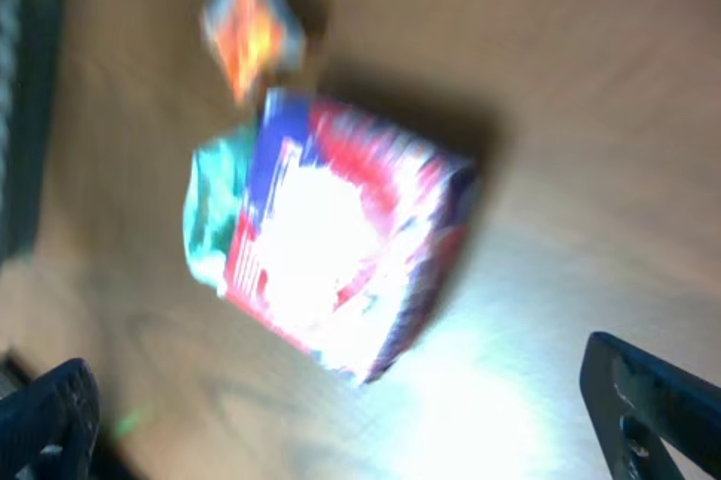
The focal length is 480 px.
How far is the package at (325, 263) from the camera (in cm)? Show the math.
Actual size ≈ 13.2 cm
Edge pixels: (294, 345), (382, 121)
Size in pixels = √((382 − 294)² + (345 − 121)²) = 241 px
Distance from the camera = focal length × actual size / size in pixels = 480 × 13.2 / 241 = 26.3 cm
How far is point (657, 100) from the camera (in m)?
0.211
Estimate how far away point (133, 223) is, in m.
0.443
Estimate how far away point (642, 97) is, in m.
0.214
